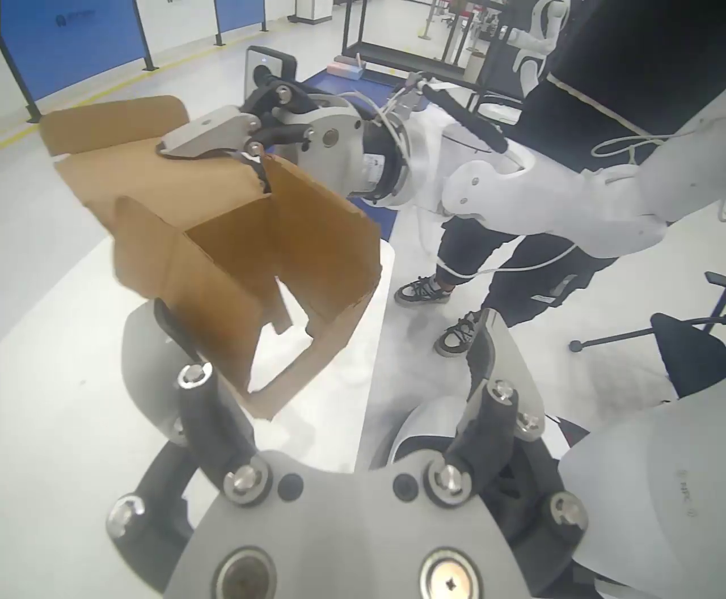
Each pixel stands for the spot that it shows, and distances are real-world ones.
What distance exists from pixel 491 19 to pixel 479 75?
367.6 cm

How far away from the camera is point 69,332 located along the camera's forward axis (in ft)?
1.36

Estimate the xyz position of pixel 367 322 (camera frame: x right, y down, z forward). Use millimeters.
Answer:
(29, 43, 507)

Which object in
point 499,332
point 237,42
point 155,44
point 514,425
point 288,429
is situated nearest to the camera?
point 514,425

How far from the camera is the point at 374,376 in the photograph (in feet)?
3.87

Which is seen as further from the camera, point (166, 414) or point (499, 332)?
point (499, 332)

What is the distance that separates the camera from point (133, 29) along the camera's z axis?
7.958 ft

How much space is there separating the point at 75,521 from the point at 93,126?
0.44 metres

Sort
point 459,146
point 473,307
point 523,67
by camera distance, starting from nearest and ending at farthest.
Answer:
1. point 459,146
2. point 473,307
3. point 523,67

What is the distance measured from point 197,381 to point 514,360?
0.351 ft

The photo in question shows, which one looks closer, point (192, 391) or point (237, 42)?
point (192, 391)

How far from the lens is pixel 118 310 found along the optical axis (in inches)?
17.73

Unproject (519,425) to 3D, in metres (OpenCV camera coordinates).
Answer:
(0.050, 0.038, 0.079)

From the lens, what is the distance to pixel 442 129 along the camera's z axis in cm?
21.6

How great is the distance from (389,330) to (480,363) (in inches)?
48.34

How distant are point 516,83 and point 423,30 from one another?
9.920 ft

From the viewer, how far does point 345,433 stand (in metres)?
0.39

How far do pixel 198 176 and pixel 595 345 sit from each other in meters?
1.92

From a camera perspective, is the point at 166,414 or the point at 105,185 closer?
the point at 166,414

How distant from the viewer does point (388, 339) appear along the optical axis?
4.249 ft

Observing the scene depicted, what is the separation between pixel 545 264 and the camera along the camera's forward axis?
0.69 metres

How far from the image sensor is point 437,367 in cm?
122.7

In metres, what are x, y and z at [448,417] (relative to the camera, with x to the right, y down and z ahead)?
(0.268, 0.330, 0.750)
